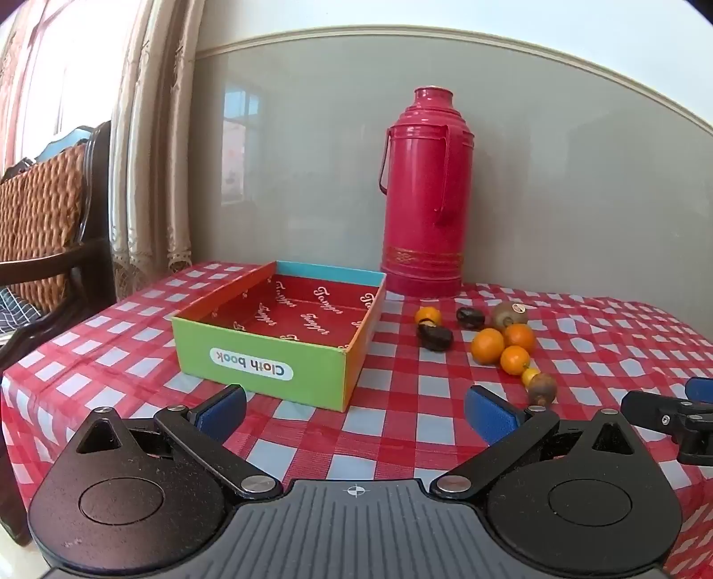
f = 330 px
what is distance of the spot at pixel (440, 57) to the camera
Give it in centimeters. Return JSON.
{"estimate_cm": 52.9}

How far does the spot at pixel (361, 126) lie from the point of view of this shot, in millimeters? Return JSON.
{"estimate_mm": 608}

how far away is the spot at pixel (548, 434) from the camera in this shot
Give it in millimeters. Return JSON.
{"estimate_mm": 74}

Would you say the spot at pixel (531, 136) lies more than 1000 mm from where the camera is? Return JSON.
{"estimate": false}

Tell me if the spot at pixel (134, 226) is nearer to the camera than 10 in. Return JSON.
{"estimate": false}

